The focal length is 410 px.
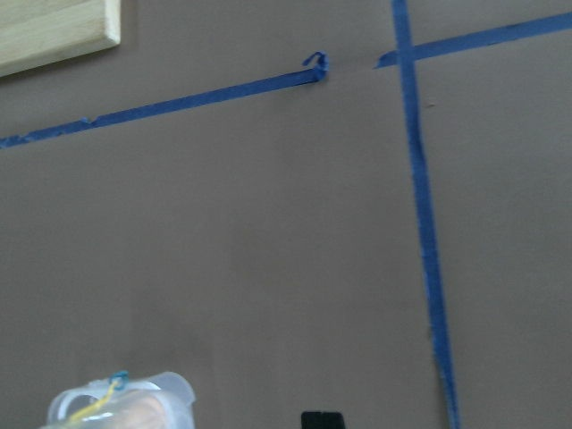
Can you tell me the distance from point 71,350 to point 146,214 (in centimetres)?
13.2

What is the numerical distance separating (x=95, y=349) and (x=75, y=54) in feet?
0.83

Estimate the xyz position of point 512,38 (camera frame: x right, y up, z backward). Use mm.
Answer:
(141, 109, -258)

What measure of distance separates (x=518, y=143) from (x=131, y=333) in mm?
308

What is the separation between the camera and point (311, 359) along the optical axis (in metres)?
0.28

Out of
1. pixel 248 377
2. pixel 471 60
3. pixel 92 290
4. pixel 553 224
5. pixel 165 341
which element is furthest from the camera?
pixel 92 290

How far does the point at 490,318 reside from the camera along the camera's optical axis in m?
0.25

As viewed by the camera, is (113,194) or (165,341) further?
(113,194)

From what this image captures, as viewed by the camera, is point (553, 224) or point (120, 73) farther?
point (120, 73)

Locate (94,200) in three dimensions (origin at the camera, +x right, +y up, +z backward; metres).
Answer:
(-0.164, 0.011, -0.351)

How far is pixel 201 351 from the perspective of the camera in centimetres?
30.7

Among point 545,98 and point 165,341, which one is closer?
point 545,98

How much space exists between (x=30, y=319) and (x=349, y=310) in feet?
0.92

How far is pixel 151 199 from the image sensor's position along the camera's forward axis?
0.33m

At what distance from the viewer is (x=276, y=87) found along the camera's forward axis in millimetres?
307

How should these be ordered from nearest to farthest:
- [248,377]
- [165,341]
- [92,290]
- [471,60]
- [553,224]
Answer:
1. [553,224]
2. [471,60]
3. [248,377]
4. [165,341]
5. [92,290]

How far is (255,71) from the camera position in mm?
314

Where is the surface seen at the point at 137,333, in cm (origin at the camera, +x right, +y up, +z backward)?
(-11.8, -9.5, -32.5)

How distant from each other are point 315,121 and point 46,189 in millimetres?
251

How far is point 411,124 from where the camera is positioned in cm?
27.3

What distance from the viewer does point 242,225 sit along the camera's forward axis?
1.002 feet

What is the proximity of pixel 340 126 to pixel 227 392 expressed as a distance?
0.21 metres

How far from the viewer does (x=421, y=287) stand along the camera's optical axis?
0.860 feet
